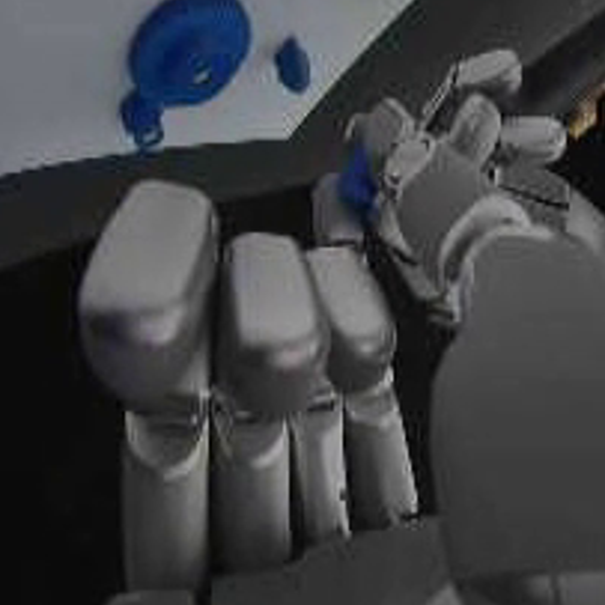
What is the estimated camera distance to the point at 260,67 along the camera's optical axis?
0.771ft

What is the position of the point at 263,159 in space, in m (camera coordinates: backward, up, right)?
(-0.375, 0.108, -0.039)

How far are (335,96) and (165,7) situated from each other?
0.207 meters

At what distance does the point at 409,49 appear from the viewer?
1.043 ft

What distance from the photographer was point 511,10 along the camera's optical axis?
12.82 inches

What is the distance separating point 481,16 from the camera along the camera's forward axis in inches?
12.32

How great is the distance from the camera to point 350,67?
0.978 ft

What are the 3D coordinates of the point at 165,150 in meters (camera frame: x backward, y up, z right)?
(-0.265, 0.081, -0.097)

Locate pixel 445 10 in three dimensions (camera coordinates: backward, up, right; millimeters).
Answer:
(-279, 194, 107)

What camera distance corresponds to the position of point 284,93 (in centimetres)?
27.9

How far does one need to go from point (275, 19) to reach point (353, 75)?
131mm

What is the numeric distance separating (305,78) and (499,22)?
0.857ft

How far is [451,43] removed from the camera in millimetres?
341

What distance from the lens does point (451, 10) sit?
0.283m

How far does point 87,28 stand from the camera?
5.64 inches

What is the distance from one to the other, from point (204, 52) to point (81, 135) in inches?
3.12
